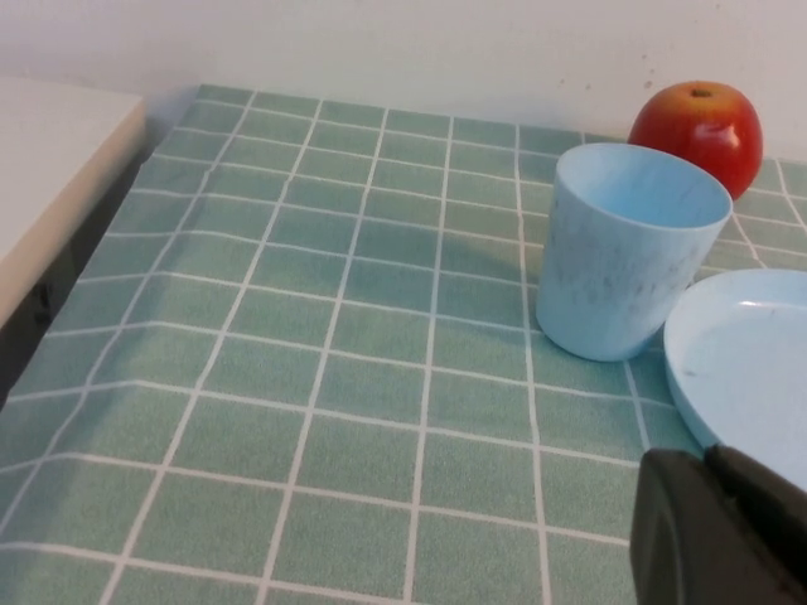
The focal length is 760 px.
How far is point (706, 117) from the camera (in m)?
0.474
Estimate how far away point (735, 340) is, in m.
0.403
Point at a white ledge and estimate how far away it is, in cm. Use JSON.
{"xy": [51, 177], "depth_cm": 45.8}
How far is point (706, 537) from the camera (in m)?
0.088
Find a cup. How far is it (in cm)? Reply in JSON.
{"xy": [627, 253], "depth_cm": 33.4}
